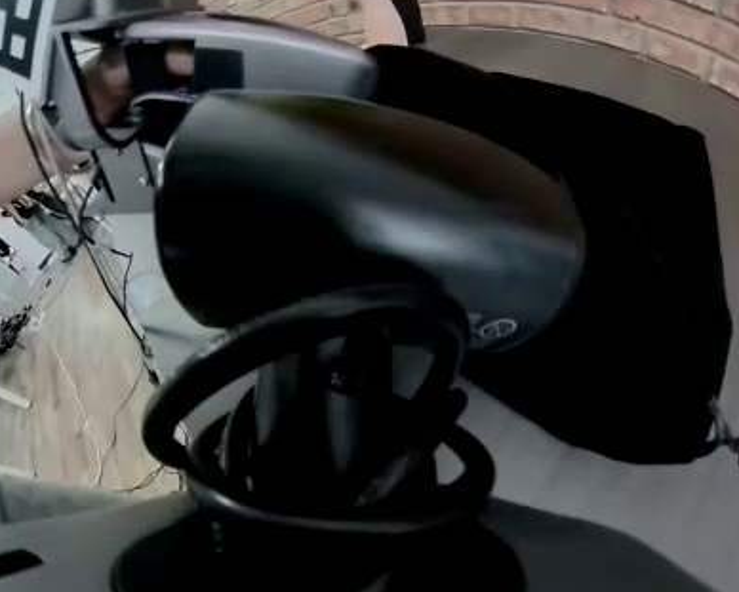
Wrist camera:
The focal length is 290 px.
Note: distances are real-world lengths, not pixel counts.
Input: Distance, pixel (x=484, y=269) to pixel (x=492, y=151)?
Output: 0.042 m.
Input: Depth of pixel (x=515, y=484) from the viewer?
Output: 0.097 m.
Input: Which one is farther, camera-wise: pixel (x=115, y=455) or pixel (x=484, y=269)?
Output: Pixel (x=115, y=455).
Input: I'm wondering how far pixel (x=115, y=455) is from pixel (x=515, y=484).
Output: 1.932 m.
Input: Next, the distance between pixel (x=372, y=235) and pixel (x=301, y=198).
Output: 0.023 m.
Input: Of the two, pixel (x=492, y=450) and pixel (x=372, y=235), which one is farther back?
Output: Pixel (x=492, y=450).
